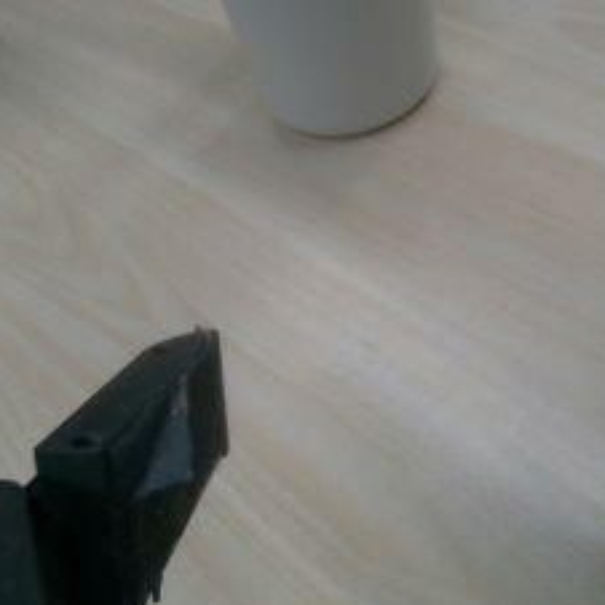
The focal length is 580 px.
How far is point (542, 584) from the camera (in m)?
0.124
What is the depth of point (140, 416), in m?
0.070
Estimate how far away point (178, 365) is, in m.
0.084
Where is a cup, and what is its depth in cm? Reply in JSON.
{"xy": [341, 54], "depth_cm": 19.2}
